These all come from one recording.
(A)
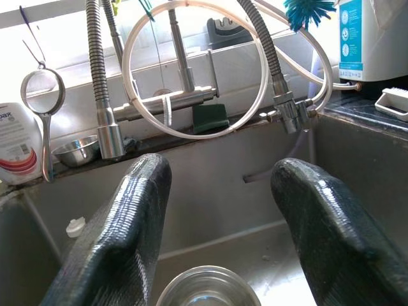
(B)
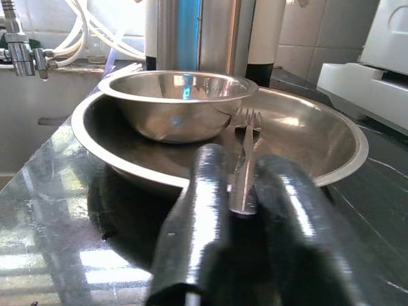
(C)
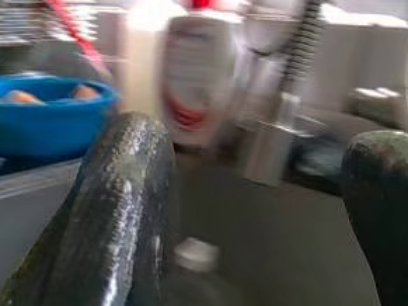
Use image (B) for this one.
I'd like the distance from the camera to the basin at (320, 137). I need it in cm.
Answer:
About 20.9 centimetres.
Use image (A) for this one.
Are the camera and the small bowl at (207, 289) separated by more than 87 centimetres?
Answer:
No.
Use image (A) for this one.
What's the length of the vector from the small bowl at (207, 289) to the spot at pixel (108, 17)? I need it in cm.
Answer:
About 44.3 centimetres.
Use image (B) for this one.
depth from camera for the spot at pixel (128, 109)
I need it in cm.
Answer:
About 19.1 centimetres.
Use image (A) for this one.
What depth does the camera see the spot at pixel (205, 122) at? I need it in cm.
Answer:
About 46.4 centimetres.
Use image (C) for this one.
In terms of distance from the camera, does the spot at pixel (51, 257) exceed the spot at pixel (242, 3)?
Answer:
No.
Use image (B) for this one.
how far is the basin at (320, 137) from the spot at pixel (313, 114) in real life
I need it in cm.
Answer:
About 2.6 centimetres.
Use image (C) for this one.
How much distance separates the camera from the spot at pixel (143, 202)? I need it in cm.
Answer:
About 7.1 centimetres.
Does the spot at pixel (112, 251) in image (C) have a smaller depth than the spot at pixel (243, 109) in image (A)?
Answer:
Yes.
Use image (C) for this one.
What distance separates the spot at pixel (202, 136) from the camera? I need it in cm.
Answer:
About 56.9 centimetres.
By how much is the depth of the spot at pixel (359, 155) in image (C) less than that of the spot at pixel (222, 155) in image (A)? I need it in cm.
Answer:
37.3 centimetres.
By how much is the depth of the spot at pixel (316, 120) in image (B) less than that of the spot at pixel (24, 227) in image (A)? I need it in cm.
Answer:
19.2 centimetres.
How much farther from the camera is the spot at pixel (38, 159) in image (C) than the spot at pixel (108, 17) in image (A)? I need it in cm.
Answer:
11.6 centimetres.
